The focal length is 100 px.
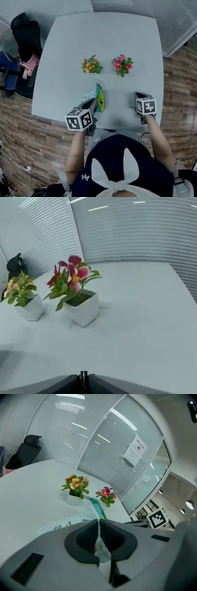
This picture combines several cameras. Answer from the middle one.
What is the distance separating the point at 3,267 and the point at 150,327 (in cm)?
183.2

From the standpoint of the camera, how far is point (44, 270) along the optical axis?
101.1 cm

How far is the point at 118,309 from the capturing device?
0.942 feet

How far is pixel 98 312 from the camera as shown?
0.856 feet

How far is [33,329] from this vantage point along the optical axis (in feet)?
0.835

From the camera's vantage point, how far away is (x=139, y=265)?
2.087 ft

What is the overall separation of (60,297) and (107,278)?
229 millimetres

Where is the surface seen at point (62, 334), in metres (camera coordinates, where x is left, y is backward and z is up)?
(0.087, -0.228, -0.090)

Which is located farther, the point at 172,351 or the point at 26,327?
the point at 26,327

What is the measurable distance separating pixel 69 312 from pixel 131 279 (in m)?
0.327

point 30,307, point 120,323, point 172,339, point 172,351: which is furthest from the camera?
point 30,307

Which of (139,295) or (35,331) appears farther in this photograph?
(139,295)

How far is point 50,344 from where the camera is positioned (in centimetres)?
20.3

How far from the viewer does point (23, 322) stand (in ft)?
0.977

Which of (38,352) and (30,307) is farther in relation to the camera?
(30,307)

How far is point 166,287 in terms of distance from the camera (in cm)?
36.6

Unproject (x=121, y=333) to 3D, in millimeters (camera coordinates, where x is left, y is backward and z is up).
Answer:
(-51, -211, -78)

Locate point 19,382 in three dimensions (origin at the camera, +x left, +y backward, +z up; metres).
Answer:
(0.150, -0.120, -0.159)

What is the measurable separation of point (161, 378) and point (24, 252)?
1364 mm

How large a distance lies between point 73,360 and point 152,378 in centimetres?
14.0

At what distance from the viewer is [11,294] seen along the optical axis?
23.4 cm

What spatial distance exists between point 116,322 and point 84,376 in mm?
167

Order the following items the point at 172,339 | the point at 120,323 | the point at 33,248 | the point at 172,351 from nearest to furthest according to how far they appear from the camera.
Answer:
the point at 172,351 < the point at 172,339 < the point at 120,323 < the point at 33,248
